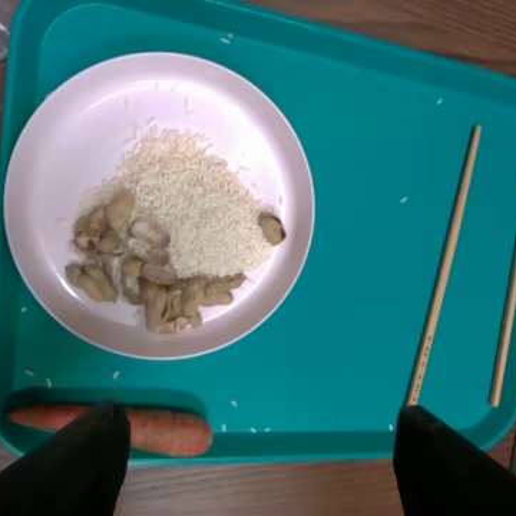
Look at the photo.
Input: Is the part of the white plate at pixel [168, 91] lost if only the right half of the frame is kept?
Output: yes
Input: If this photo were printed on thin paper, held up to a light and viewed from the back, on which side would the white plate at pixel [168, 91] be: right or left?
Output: right
